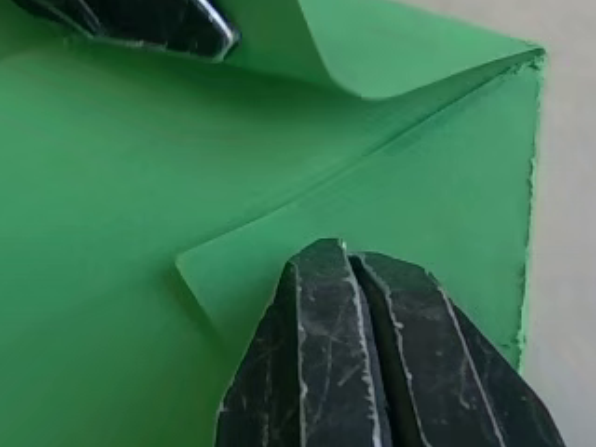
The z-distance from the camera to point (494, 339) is 10 cm.
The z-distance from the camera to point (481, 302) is 10 cm.
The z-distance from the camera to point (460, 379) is 7 cm.
